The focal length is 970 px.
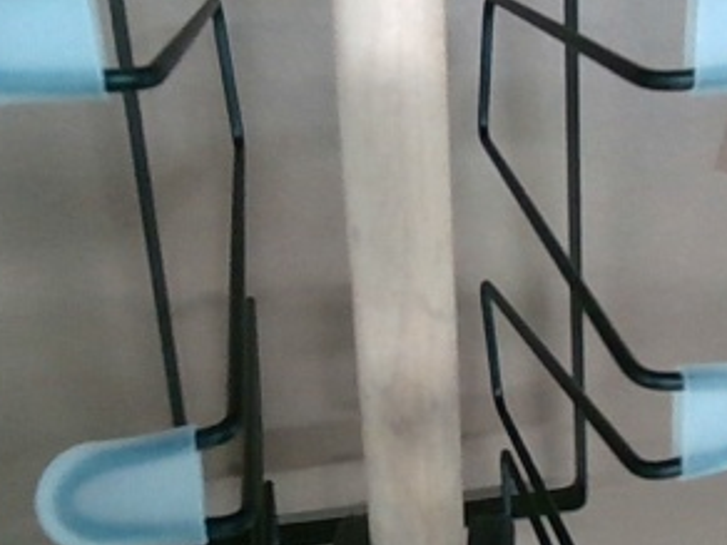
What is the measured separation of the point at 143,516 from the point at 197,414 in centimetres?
18.3

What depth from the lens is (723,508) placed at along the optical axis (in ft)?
1.199

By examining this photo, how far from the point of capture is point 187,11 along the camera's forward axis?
306mm

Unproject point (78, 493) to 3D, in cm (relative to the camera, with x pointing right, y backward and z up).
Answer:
(-4.3, -15.7, -3.4)

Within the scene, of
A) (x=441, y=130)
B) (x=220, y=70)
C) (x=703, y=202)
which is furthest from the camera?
(x=703, y=202)

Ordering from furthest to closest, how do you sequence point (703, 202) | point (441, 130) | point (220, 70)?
point (703, 202) → point (220, 70) → point (441, 130)

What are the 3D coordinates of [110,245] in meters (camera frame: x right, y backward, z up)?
(-0.081, -0.325, 0.009)

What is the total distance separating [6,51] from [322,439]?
0.232m

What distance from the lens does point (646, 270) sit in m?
0.337

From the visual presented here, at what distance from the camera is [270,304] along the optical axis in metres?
0.332

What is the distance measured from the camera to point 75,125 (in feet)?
1.031

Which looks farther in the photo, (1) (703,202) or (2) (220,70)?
(1) (703,202)

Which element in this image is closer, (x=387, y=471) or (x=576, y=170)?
(x=387, y=471)

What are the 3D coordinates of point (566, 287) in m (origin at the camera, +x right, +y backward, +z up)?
(0.072, -0.336, -0.005)

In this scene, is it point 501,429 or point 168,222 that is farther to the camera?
point 501,429

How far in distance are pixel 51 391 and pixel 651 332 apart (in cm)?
20.8

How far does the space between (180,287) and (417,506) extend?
0.685ft

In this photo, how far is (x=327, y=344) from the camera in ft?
1.105

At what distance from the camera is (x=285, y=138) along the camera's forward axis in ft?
1.043

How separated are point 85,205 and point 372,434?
0.695ft

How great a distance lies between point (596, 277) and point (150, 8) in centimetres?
17.4

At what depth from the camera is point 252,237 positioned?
326 millimetres

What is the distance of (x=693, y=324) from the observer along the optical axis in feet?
1.129
